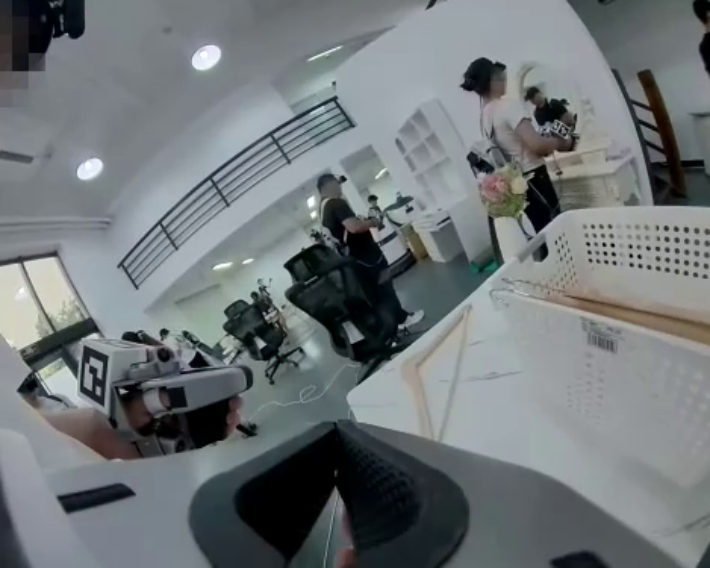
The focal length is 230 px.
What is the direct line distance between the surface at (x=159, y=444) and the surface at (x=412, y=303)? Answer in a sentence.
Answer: That's roughly 2.61 metres.
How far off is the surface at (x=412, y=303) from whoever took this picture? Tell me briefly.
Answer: About 2.61 metres from the camera.
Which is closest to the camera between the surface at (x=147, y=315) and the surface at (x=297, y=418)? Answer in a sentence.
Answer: It's the surface at (x=297, y=418).
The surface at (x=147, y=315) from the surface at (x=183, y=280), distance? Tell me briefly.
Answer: Around 1.19 metres.
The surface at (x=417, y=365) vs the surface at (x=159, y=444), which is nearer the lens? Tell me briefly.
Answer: Should be the surface at (x=159, y=444).
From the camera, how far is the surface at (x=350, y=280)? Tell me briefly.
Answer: Close to 1.33 metres.
